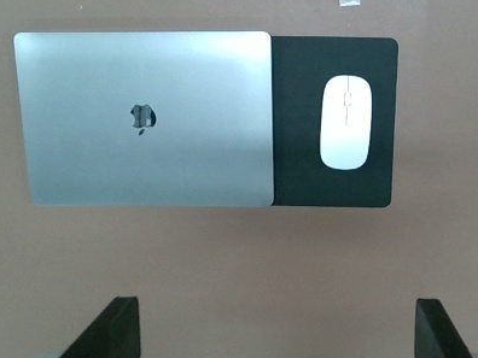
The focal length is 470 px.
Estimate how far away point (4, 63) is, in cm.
56.2
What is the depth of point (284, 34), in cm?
54.9
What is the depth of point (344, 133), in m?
0.566
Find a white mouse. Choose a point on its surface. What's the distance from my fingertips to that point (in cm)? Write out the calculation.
Where the fingertips would meet: pixel (278, 309), depth ≈ 16.4 cm
White mouse: pixel (345, 116), depth ≈ 56.2 cm
Ahead = object depth − fingertip depth = 56.2 − 16.4 = 39.8 cm
Right of the fingertips ≈ 5.6 cm
Down from the fingertips ≈ -8.2 cm
Distance = √(ahead² + right² + down²) = √(39.8² + 5.6² + (-8.2)²) = 41.0 cm
